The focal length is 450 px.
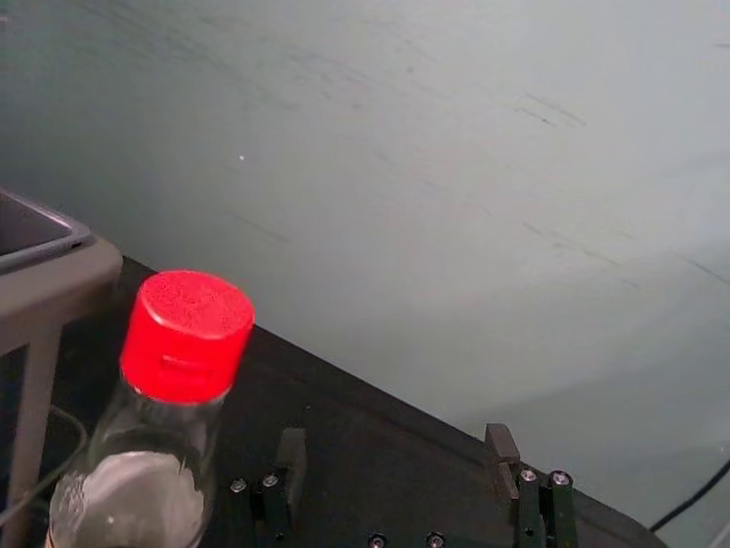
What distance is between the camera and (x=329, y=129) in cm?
61.8

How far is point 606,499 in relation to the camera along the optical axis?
28.75 inches

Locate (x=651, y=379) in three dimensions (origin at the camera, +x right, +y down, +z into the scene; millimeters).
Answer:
(413, 150, 639)

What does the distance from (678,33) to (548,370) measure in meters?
0.453

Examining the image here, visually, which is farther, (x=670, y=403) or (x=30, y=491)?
(x=670, y=403)

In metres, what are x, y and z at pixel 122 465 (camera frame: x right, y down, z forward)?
(-0.065, 0.051, 0.120)

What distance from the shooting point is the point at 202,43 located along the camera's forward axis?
61.5 centimetres

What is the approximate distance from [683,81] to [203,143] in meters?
0.625

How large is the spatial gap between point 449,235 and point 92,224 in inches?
23.47

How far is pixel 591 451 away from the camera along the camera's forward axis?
2.305 ft

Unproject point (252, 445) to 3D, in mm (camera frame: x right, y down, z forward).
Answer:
(-73, 111, 291)

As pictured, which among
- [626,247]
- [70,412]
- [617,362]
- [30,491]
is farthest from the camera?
[617,362]

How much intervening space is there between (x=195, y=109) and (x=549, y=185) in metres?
0.506

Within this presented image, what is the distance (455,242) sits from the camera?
634 millimetres

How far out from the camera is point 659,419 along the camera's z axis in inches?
25.88

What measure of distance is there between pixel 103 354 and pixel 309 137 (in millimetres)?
419

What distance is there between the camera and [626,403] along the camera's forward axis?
660 mm

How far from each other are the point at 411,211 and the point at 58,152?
58.1 cm

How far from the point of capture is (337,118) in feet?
2.005

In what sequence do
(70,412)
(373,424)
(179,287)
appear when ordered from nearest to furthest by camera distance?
1. (179,287)
2. (70,412)
3. (373,424)

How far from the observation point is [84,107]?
687 millimetres

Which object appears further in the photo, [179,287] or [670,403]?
[670,403]

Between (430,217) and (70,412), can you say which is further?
(430,217)
